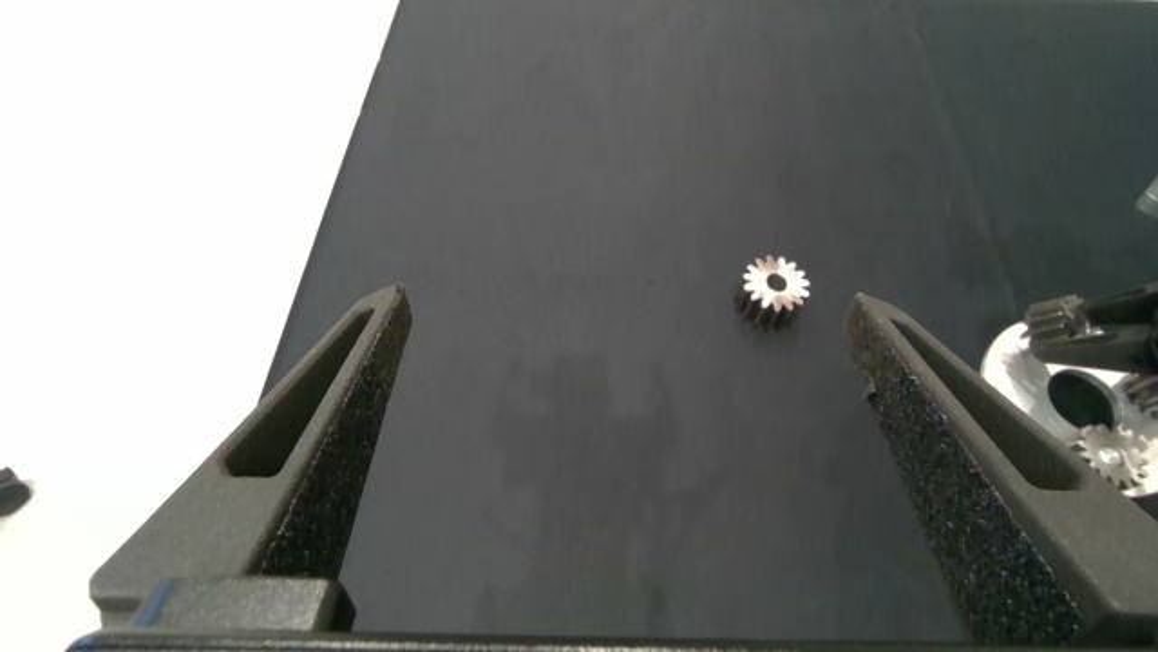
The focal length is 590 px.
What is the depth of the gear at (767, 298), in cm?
45.8
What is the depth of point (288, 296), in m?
0.470
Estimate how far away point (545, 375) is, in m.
0.437
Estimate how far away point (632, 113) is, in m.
0.582
